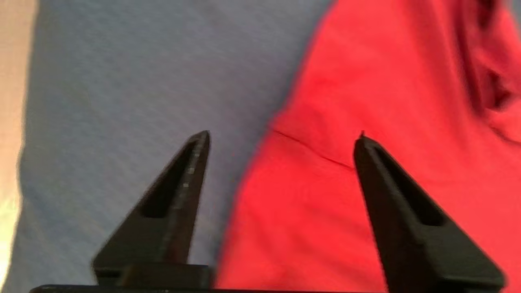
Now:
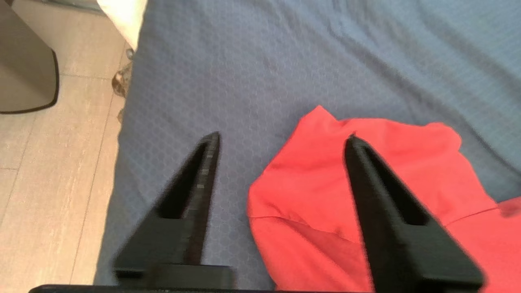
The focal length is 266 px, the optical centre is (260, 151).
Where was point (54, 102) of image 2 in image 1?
out of view
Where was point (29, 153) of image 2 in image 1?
out of view
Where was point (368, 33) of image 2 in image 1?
out of view
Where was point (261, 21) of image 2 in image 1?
out of view
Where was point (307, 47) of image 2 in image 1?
out of view
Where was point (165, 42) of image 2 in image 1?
out of view
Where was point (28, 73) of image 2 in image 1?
out of view
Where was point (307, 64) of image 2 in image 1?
out of view
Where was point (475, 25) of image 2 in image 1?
out of view
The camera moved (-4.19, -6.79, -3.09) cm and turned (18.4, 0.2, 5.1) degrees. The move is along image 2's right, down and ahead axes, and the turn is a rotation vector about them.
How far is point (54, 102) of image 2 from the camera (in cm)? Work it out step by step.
In image 1: out of view, so can't triangulate
Depth by eye ≈ 70.3 cm
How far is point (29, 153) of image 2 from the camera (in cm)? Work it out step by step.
In image 1: out of view, so can't triangulate
Depth by eye ≈ 65.6 cm
